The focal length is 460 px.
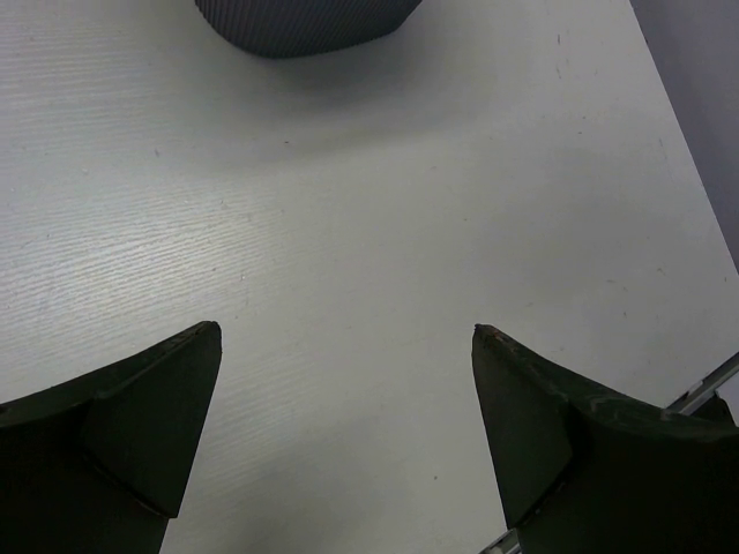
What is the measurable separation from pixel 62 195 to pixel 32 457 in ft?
0.823

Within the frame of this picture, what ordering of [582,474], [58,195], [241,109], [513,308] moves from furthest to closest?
[513,308]
[241,109]
[58,195]
[582,474]

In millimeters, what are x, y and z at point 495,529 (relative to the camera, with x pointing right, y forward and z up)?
(106, 351, -194)

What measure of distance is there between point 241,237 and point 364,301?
0.100 meters

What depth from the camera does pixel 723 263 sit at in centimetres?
54.8

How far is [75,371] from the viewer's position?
10.03 inches

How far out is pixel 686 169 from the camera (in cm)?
55.2

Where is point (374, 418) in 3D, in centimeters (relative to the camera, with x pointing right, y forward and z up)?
(1.0, 32.6, -9.8)

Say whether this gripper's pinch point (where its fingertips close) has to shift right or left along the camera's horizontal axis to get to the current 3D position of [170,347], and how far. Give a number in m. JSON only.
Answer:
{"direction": "left", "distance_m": 0.044}

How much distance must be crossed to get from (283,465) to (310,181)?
199 millimetres

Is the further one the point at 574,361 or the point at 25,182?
the point at 574,361

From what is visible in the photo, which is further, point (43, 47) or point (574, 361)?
point (574, 361)

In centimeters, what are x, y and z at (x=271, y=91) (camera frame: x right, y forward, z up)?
(-6.6, 33.7, 14.2)

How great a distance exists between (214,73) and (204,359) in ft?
0.847

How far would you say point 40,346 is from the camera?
250mm

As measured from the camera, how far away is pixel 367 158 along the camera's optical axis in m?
0.362

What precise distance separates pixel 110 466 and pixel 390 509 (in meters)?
0.272

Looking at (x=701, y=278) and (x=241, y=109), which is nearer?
(x=241, y=109)

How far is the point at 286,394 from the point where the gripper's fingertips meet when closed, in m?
0.170

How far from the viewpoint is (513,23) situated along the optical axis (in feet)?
1.531

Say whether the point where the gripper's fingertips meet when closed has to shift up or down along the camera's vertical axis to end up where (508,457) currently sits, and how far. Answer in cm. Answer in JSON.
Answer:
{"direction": "down", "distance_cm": 2.6}

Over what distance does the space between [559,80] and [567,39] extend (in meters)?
0.061

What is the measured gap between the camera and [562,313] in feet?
1.383

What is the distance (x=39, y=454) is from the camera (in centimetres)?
6.8

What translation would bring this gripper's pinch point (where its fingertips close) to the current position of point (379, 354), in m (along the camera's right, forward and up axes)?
(0.019, 0.186, -0.038)

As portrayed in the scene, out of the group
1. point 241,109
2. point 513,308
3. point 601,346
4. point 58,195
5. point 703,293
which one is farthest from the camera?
point 703,293

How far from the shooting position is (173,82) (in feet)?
1.007
